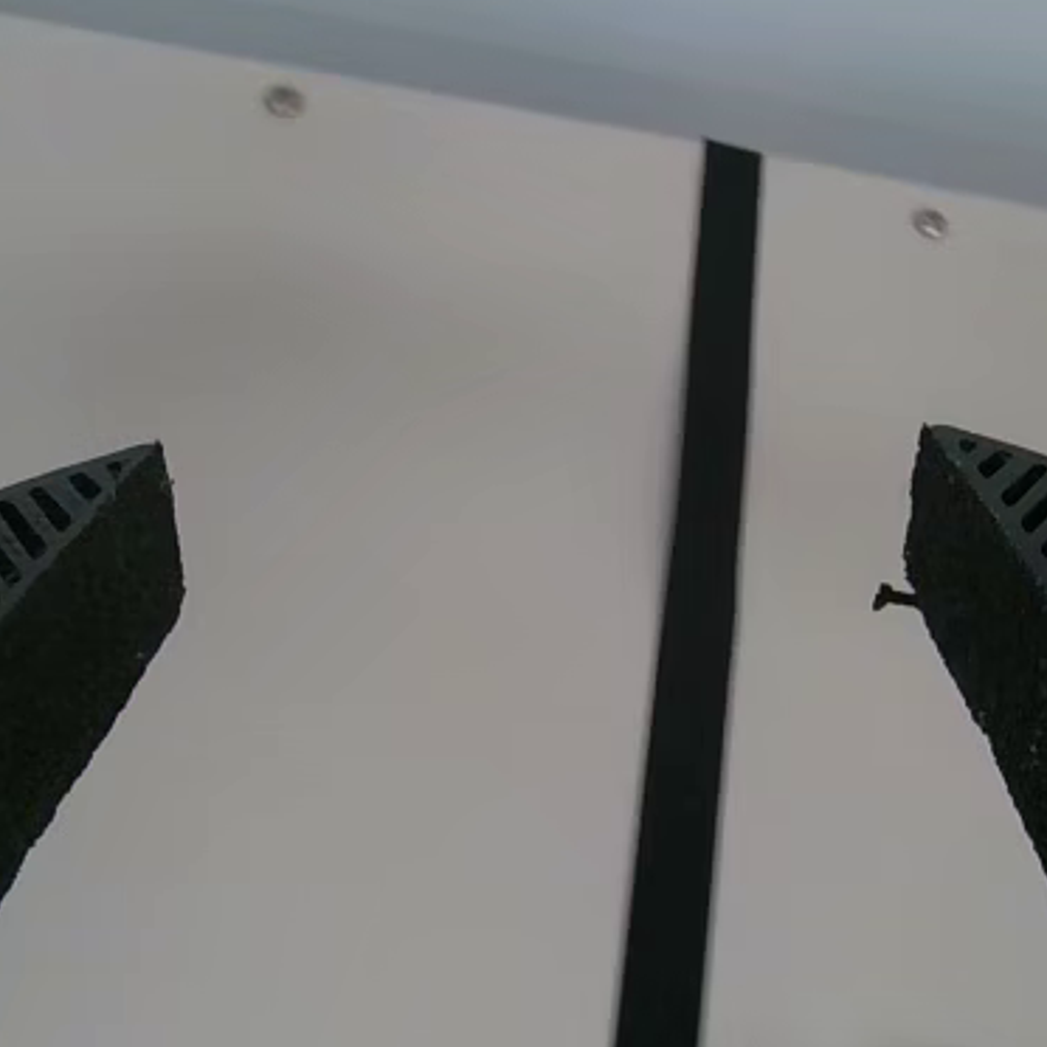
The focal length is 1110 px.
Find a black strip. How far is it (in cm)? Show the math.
Location: (676, 842)
Edges: (659, 648), (729, 654)
Apparent span = sqrt((729 - 659)^2 + (654 - 648)^2) = 70 px
Actual span: about 2.2 cm
Distance from the camera = focal length * actual span / apparent span = 1110 * 2.2 / 70 = 34.9 cm
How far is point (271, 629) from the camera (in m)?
0.335
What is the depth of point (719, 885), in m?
0.319
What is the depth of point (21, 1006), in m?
0.282
